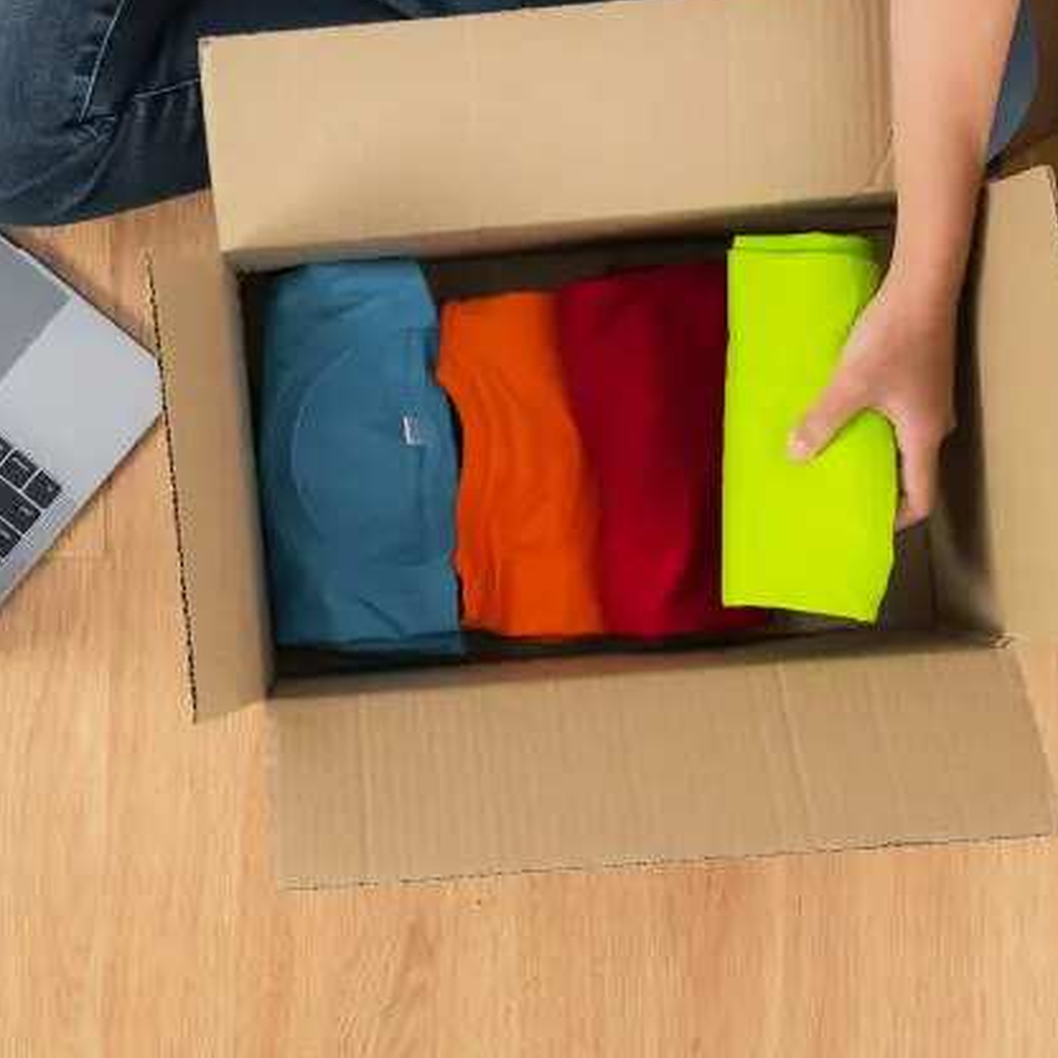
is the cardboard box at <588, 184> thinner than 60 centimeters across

yep

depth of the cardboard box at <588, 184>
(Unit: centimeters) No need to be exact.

112 centimeters, roughly.

